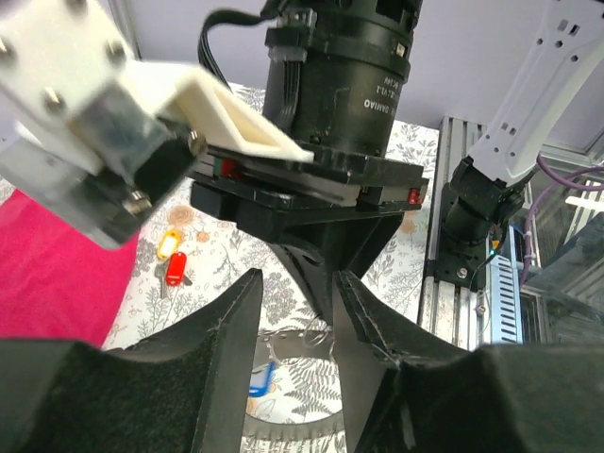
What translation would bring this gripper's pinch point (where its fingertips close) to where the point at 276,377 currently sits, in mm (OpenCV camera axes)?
(-27, 149, 269)

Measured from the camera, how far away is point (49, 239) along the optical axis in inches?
19.13

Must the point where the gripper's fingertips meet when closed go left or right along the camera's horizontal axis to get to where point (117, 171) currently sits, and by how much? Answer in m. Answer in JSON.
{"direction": "left", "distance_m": 0.037}

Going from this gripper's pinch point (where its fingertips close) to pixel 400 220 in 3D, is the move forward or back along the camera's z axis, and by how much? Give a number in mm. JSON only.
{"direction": "forward", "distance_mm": 44}

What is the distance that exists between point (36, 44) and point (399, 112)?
0.803m

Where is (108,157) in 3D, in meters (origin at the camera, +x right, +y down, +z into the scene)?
(-0.041, -0.016, 0.077)

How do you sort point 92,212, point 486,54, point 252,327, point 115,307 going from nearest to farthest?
point 92,212 → point 252,327 → point 115,307 → point 486,54

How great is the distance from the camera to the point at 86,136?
7.3 centimetres

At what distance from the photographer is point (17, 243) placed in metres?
0.480

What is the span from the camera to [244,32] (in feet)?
2.470

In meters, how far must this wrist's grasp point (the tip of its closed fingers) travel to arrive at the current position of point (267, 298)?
0.341

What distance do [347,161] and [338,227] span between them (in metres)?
0.064

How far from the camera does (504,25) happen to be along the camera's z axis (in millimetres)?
620

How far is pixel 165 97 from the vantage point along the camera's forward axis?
82 mm

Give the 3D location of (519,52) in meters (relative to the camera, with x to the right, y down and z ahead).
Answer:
(0.382, -0.318, 0.643)

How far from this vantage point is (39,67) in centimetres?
6.3

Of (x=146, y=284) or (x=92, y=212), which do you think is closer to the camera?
(x=92, y=212)

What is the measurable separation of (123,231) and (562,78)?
0.395 m

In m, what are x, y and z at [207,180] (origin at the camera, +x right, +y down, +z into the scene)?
(-0.036, -0.019, 0.135)

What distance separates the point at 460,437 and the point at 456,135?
0.779m

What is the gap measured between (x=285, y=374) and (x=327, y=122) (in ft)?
1.162

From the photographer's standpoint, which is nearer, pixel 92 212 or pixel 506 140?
pixel 92 212

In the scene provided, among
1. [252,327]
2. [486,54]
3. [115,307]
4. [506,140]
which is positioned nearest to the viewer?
[252,327]

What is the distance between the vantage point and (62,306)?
0.437 m

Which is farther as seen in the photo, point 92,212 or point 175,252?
point 175,252

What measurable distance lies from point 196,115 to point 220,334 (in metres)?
0.055

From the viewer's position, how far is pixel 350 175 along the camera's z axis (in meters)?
0.108
